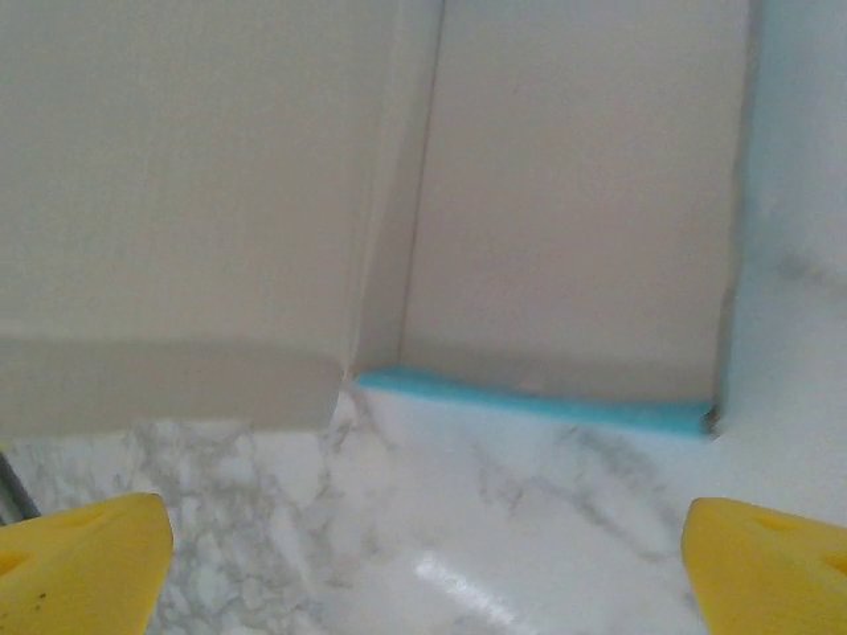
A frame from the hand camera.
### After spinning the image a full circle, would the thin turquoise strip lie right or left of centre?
right

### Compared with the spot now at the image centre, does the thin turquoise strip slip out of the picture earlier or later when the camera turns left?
earlier

